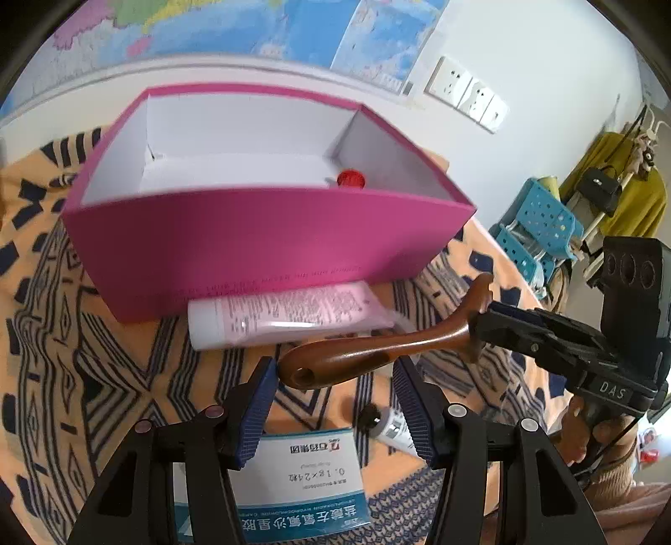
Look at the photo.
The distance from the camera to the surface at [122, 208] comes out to 0.078 m.
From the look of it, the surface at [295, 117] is 0.283 m from the camera.
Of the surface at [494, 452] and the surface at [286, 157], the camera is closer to the surface at [494, 452].
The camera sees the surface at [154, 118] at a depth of 0.194 m.
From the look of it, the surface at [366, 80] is 0.296 m from the camera.
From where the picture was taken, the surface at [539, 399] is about 0.229 m away.
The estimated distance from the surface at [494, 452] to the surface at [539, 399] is 0.274 m.
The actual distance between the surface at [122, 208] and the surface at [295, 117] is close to 0.289 m.
